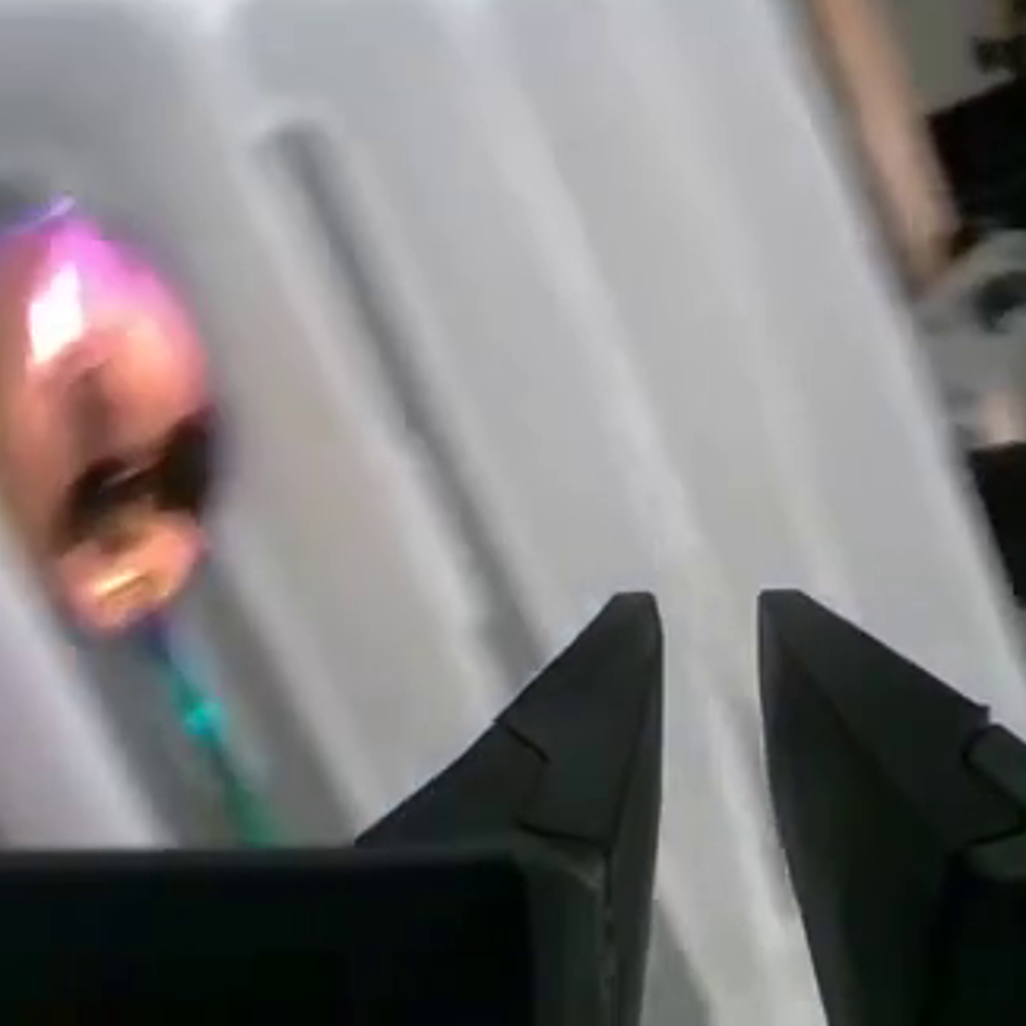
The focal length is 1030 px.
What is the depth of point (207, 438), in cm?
16.3
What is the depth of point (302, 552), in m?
0.188
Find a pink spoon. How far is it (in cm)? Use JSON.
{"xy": [87, 441], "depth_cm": 14.7}
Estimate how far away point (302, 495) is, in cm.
18.3
